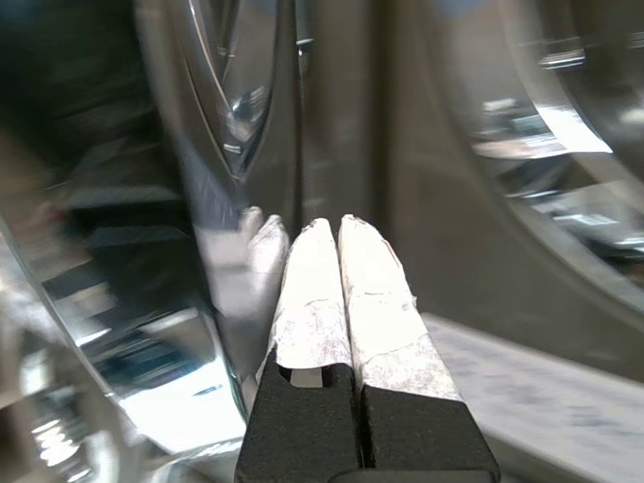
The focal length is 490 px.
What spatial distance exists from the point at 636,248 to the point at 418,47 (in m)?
0.215

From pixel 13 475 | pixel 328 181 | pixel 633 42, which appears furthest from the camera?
pixel 13 475

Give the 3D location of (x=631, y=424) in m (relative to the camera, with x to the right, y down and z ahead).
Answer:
(0.226, 0.134, 0.367)

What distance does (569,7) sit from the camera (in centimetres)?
32.2

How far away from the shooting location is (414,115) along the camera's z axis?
0.419 meters

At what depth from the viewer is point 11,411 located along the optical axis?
1.784 m

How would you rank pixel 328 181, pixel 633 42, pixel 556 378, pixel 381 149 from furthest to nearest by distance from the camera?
1. pixel 328 181
2. pixel 381 149
3. pixel 556 378
4. pixel 633 42

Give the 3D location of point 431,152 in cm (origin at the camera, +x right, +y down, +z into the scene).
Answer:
(9.0, -7.4, 41.9)

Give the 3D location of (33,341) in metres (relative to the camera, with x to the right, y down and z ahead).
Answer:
(-0.845, 0.292, 1.383)

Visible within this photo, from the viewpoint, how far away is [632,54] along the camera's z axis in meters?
0.309

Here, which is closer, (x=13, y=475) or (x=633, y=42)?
(x=633, y=42)

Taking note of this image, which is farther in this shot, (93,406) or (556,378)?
(93,406)

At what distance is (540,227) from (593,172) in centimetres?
5.3

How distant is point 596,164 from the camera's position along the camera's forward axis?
13.21 inches

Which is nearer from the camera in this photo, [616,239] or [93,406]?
[616,239]

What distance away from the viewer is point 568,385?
391 millimetres

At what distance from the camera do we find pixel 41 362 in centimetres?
140.3

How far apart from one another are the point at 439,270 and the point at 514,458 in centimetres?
18.2

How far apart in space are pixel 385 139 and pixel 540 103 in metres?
0.137

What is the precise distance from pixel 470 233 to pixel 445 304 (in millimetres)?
75

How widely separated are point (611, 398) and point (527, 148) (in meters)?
0.196

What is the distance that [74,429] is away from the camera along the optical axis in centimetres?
135.7

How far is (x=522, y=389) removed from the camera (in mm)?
420
